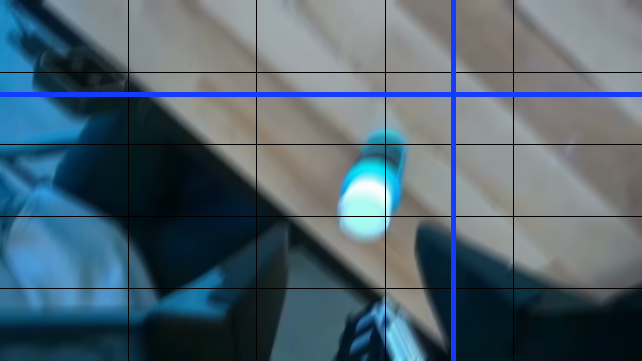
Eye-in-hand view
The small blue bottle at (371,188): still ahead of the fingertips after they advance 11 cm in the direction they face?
no
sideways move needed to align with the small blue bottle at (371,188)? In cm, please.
Close to 1.2 cm right.
